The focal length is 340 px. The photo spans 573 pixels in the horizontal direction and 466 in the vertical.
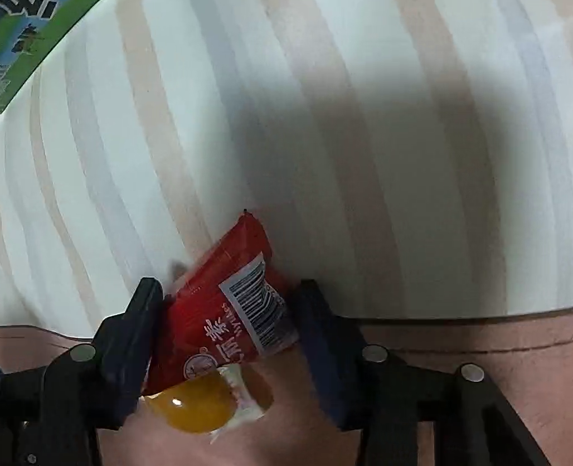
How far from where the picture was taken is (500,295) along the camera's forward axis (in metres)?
0.086

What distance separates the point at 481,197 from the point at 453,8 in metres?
0.051

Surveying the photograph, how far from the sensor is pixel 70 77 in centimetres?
12.7

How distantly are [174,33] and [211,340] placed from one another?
0.106 metres

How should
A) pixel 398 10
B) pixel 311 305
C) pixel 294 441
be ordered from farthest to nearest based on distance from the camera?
1. pixel 294 441
2. pixel 311 305
3. pixel 398 10

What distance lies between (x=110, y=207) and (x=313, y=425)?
12.6 cm

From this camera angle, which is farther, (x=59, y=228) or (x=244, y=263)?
(x=59, y=228)

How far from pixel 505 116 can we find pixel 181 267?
0.117 meters

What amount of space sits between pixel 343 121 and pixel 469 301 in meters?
0.064

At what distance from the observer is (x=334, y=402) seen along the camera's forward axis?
0.076m

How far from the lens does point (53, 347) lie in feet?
0.588

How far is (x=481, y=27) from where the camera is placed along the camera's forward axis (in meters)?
0.069

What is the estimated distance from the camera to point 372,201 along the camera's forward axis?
94mm

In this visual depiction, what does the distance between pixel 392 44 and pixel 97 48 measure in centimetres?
12.2

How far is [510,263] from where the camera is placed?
0.082 meters

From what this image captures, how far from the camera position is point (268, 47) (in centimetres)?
9.3

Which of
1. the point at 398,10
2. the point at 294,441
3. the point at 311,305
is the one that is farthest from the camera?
the point at 294,441

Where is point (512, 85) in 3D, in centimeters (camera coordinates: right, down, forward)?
(6.2, -3.6, 7.0)

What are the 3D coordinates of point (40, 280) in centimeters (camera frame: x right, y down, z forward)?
(-14.3, 3.2, 16.5)

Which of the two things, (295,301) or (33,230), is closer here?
(295,301)

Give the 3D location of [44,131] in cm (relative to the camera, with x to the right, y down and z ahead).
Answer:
(-12.4, -5.1, 14.1)

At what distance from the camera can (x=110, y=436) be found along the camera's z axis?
0.634 ft

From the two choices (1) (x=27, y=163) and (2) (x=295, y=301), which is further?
(1) (x=27, y=163)
